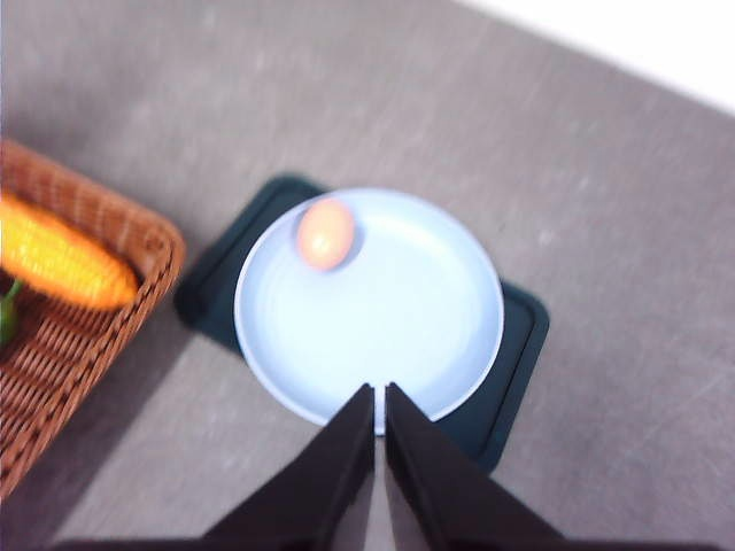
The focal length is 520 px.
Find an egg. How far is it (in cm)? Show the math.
Location: (324, 232)
Endpoints: (310, 266), (342, 202)
Span in the image = sqrt((342 - 310)^2 + (266 - 202)^2) = 72 px
Real span ≈ 5.7 cm
Distance from the camera = focal length * real span / span in the image = 520 * 5.7 / 72 = 41.2 cm
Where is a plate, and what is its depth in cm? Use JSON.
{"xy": [391, 344], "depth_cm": 39.6}
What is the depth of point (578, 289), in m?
0.454
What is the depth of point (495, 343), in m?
0.376
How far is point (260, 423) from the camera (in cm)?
36.2
